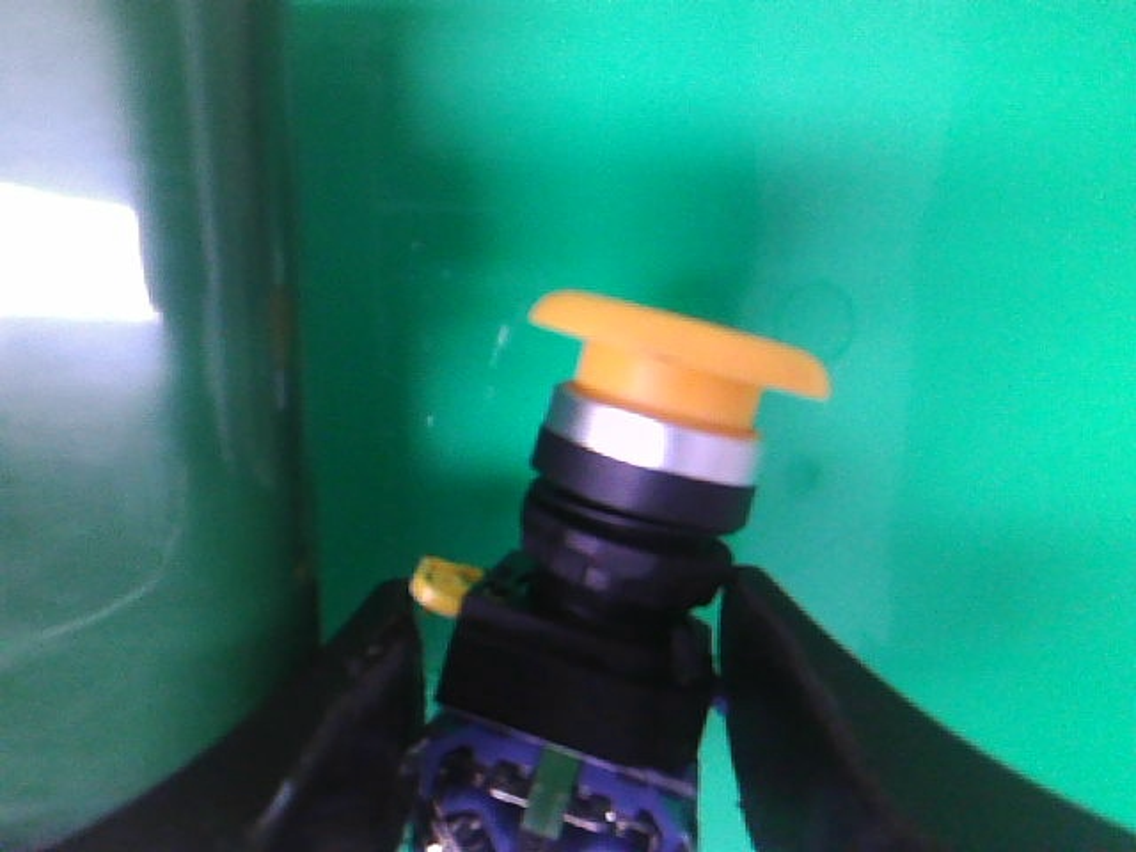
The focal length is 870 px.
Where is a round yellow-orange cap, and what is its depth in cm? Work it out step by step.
Position in the image: (687, 371)
Opposite edges: (662, 417), (689, 317)
Size in pixels = sqrt((689 - 662)**2 + (417 - 317)**2) = 104 px
Real size ~ 1.1 cm
Depth = focal length * real size / size in pixels = 870 * 1.1 / 104 = 9.2 cm
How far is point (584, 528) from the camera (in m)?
0.10
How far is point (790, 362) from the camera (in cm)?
10.0
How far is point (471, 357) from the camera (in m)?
0.15
